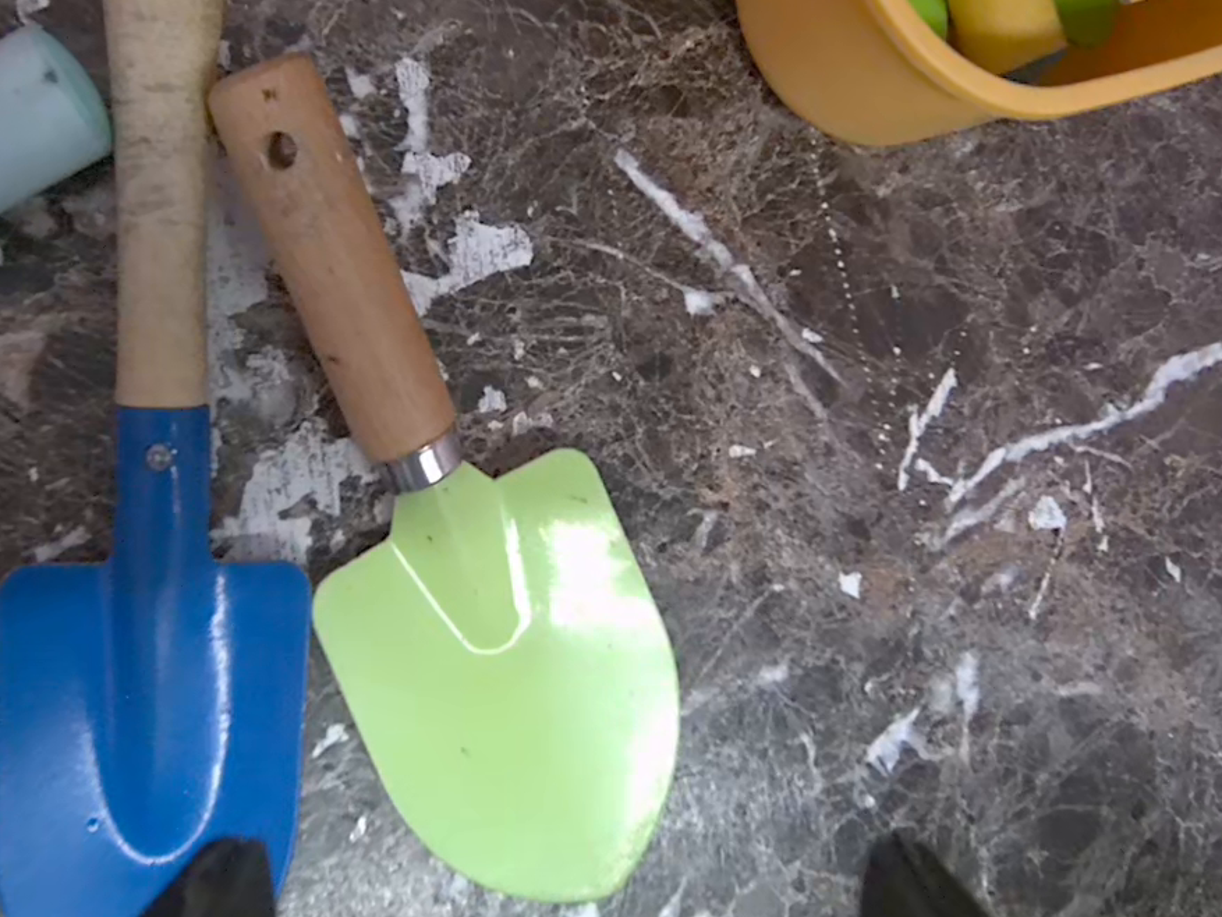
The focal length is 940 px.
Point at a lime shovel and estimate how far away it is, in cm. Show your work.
Pixel: (496, 637)
Edge pixels: (247, 71), (606, 895)
Size in pixels = sqrt((606 - 247)^2 + (895 - 71)^2) = 899 px
Physical size ≈ 19.0 cm
Depth = focal length * physical size / size in pixels = 940 * 19.0 / 899 = 19.9 cm
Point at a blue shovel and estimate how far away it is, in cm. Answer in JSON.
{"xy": [152, 650], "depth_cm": 19.2}
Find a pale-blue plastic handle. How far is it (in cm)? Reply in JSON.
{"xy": [3, 127], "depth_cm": 17.2}
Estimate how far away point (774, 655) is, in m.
0.248
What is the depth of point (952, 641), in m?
0.267
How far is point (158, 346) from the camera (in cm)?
18.8
